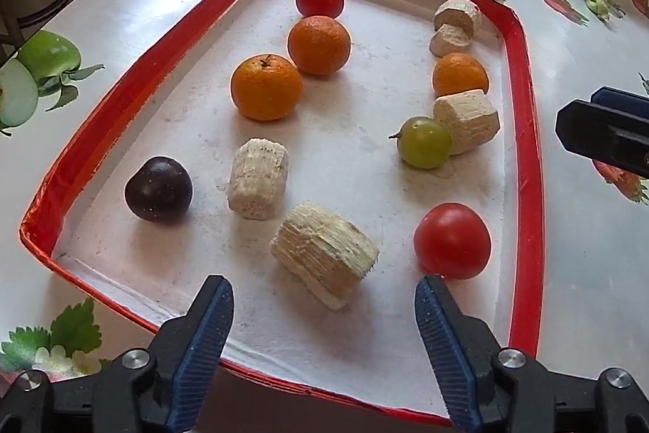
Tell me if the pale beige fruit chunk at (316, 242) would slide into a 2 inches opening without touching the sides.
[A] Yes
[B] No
A

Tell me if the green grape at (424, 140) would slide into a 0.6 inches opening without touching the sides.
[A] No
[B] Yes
A

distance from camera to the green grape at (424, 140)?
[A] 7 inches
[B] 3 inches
A

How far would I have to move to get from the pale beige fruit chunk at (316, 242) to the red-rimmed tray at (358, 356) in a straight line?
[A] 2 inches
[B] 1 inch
A

